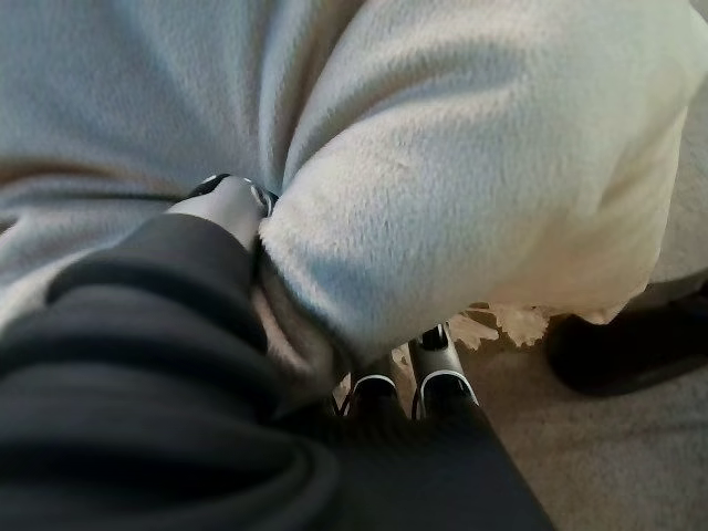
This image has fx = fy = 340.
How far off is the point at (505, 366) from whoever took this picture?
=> 349 mm
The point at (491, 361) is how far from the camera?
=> 351 mm
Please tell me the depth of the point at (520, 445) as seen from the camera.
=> 327 mm
